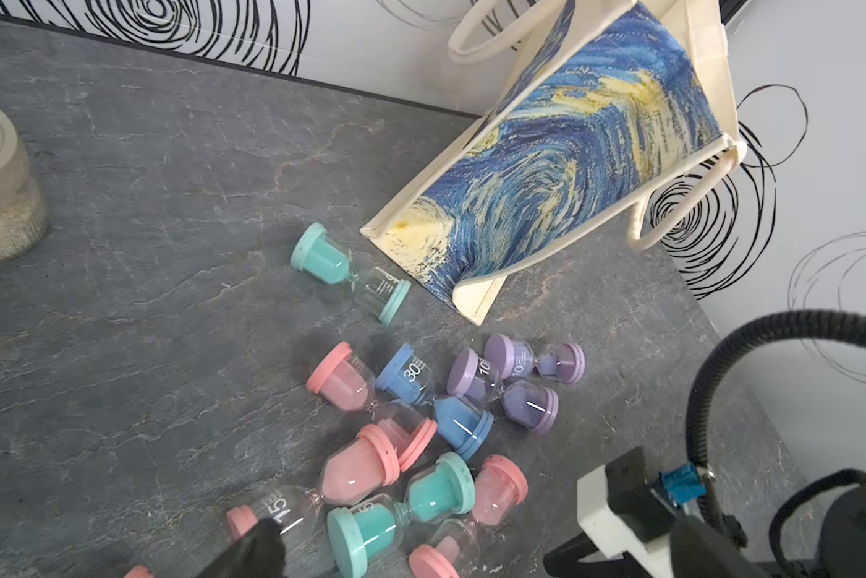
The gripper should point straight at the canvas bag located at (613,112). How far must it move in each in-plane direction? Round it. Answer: 11 centimeters right and 6 centimeters up, then it's aligned.
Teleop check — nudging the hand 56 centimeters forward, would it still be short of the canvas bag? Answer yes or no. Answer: No.
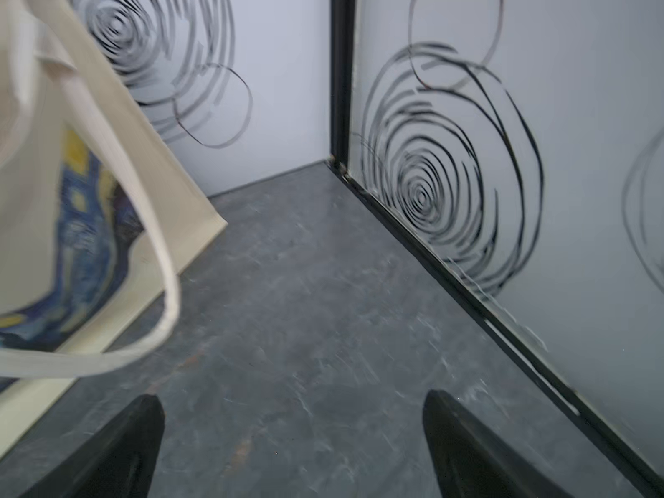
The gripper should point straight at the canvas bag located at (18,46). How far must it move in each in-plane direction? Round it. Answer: 17 centimeters left and 11 centimeters up, then it's aligned.
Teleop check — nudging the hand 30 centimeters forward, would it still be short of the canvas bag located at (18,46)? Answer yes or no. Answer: No.
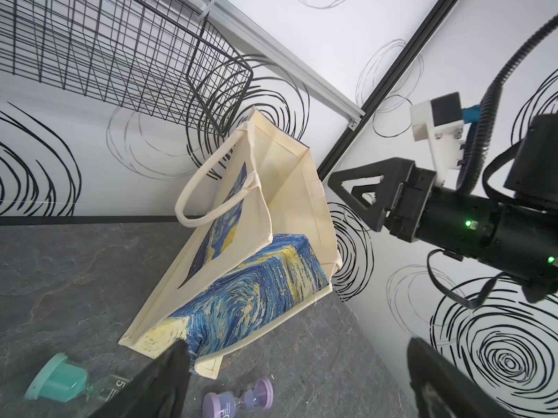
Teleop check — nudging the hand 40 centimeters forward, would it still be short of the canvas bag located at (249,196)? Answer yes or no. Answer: No.
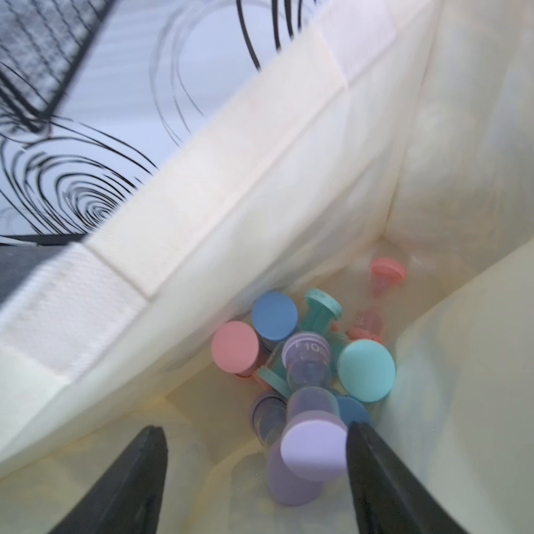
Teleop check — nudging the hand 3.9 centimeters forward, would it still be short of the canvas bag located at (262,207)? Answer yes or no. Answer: Yes.
